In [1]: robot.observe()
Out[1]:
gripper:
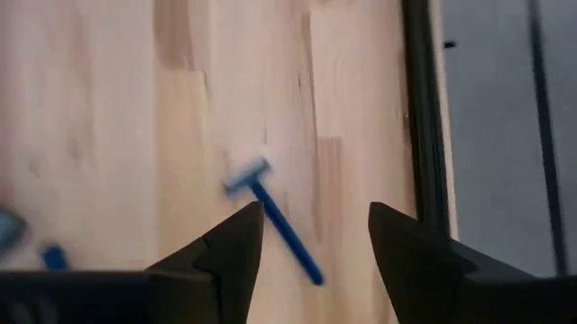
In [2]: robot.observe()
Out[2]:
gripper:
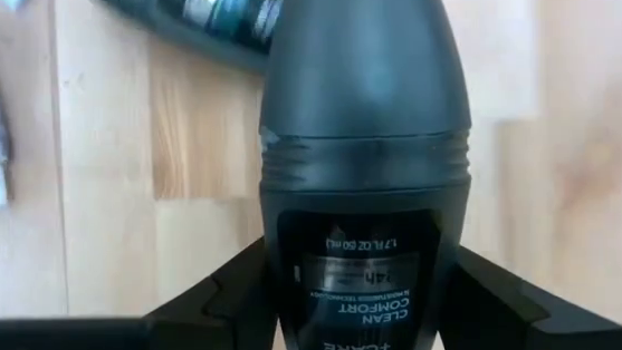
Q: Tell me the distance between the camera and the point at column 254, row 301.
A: 7.2 centimeters
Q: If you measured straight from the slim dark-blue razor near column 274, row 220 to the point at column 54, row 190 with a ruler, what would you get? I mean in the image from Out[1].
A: 16.3 centimeters
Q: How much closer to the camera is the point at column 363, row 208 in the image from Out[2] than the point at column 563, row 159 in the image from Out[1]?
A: 140.8 centimeters
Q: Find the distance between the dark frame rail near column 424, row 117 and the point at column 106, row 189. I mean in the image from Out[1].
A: 27.6 centimeters
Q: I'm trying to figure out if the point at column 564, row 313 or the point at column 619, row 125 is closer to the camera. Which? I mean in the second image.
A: the point at column 564, row 313
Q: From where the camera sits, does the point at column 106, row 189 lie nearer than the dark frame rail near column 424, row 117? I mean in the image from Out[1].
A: yep
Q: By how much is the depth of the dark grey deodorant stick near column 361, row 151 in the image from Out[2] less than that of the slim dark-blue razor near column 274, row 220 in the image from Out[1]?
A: 18.1 centimeters
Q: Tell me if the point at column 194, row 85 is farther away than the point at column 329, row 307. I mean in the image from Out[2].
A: yep
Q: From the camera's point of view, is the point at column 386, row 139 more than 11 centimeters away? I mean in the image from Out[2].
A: nope
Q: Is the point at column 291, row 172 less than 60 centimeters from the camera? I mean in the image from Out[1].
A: yep
